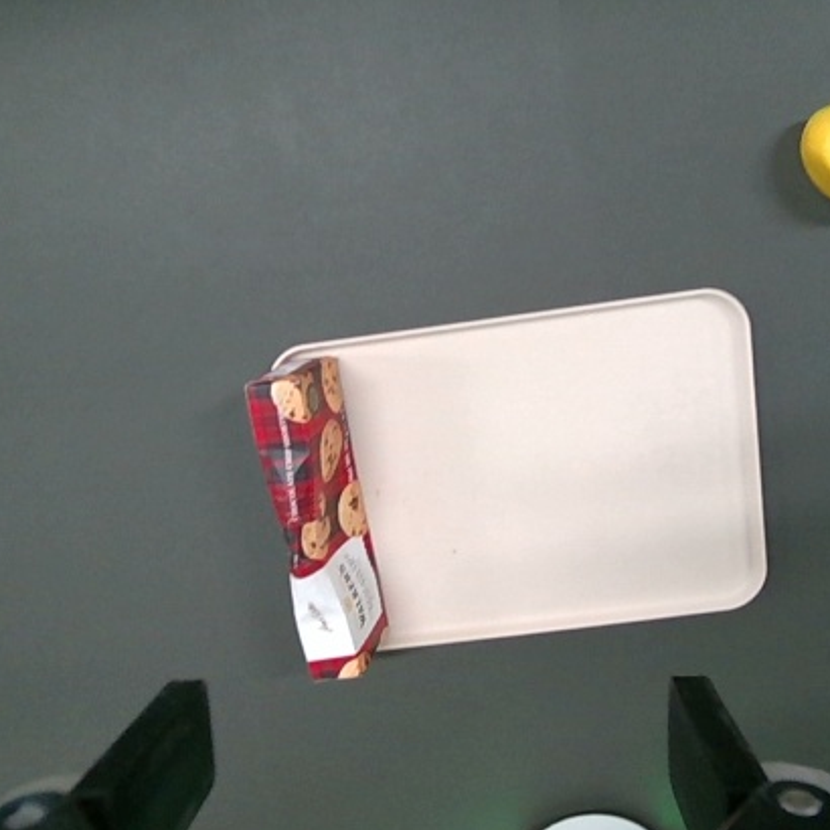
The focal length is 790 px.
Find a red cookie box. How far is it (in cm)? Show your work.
Location: (294, 399)
Edges: (289, 365), (347, 676)
Size in pixels = sqrt((347 - 289)^2 + (676 - 365)^2) = 316 px
True size ≈ 23.7 cm
Distance = focal length * true size / size in pixels = 790 * 23.7 / 316 = 59.2 cm
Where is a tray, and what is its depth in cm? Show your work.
Location: (559, 460)
Edges: (368, 497), (755, 443)
Size in pixels = sqrt((755 - 368)^2 + (497 - 443)^2) = 391 px
True size ≈ 31.3 cm
Distance = focal length * true size / size in pixels = 790 * 31.3 / 391 = 63.2 cm
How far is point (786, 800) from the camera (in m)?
0.103
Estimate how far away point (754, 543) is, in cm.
63.8
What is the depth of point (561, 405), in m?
0.617
